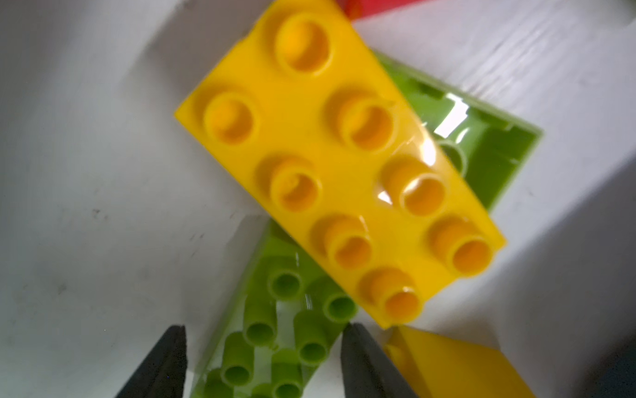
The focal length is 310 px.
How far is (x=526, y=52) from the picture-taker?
8.1cm

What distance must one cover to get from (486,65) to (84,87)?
99 mm

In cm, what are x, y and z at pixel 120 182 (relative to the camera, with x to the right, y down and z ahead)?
(-5.4, -0.4, 7.7)

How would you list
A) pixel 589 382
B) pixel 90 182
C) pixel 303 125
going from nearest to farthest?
pixel 303 125 < pixel 90 182 < pixel 589 382

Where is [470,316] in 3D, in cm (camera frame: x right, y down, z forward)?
(4.8, 3.5, 11.5)

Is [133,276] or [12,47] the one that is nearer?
[12,47]

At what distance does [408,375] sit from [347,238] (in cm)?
5.6

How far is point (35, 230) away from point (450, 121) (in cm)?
11.4

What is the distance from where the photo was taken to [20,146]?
69mm

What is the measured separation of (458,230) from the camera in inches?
2.66

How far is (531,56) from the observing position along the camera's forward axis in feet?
0.27

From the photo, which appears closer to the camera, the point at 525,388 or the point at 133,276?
the point at 133,276

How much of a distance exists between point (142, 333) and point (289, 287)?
0.06m

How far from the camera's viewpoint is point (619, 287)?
0.12m

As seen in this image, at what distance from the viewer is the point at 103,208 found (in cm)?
8.0

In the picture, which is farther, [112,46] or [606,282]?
[606,282]

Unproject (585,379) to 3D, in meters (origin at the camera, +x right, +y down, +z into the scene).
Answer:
(0.092, 0.058, 0.134)

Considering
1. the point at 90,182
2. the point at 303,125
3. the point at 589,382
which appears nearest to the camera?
the point at 303,125

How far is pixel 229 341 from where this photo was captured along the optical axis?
92 mm

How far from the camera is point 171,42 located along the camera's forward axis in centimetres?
6.6

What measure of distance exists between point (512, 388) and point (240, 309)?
8.3 cm

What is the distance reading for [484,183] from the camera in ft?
0.26
